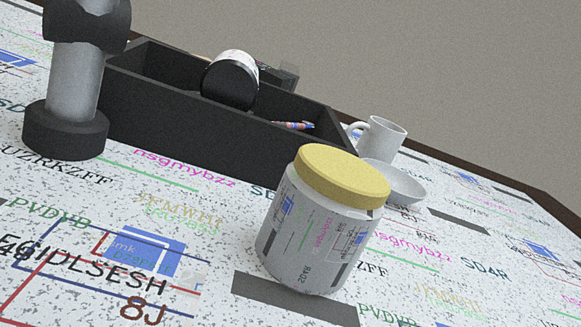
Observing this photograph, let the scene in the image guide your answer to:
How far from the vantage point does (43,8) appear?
1.038ft

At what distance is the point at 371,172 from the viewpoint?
1.027ft

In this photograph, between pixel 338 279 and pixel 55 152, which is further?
pixel 55 152

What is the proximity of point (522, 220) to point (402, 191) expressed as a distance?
1.029 ft

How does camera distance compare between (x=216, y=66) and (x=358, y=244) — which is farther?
(x=216, y=66)

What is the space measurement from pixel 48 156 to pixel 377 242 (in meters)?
0.337

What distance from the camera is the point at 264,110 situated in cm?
59.9

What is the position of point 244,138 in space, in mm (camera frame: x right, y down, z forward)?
(-50, -27, 416)

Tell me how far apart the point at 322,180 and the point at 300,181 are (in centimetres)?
2.1

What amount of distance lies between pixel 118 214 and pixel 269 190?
17.8cm

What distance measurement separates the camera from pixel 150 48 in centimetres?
55.0

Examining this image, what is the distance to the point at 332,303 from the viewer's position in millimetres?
309

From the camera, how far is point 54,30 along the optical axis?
0.293m

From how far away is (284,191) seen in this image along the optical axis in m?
0.295

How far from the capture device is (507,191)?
2.970ft

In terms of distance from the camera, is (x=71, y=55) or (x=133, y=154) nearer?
(x=71, y=55)

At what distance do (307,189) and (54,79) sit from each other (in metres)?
0.234

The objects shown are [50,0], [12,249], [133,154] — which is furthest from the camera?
[133,154]

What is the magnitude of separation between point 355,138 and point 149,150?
485 mm

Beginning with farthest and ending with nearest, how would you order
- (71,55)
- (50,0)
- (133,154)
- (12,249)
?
1. (133,154)
2. (71,55)
3. (50,0)
4. (12,249)

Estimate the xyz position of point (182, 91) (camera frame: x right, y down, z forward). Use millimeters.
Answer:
(-112, -75, 397)

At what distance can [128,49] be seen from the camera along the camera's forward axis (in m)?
0.460

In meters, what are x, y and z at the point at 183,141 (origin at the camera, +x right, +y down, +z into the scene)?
(-0.115, -0.024, 0.413)
